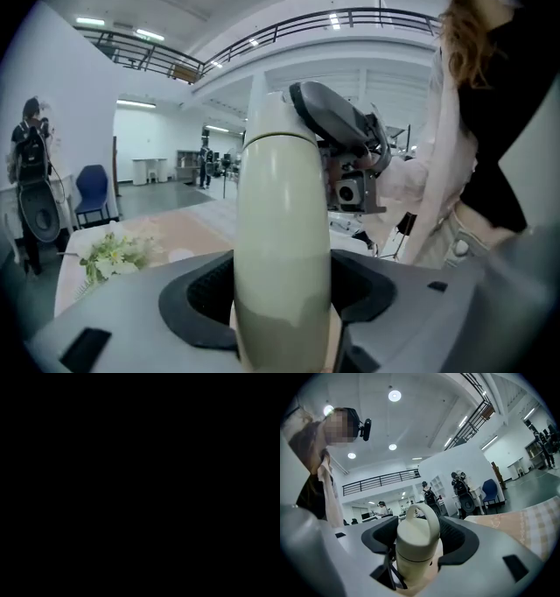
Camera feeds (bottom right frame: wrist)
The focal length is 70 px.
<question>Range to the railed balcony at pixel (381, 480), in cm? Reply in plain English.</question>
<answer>The railed balcony at pixel (381, 480) lies at roughly 428.9 centimetres from the camera.</answer>
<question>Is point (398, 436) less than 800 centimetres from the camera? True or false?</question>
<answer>True</answer>
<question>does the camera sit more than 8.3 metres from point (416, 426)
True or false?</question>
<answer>False</answer>
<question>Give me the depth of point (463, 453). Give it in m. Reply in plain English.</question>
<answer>Relative to the camera, point (463, 453) sits at a depth of 1.903 metres.</answer>
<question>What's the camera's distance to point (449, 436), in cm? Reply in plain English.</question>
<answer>From where the picture was taken, point (449, 436) is about 575.4 centimetres away.</answer>
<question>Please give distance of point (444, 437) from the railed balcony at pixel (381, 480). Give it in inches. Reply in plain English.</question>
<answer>The Euclidean distance from point (444, 437) to the railed balcony at pixel (381, 480) measures 282.9 inches.</answer>
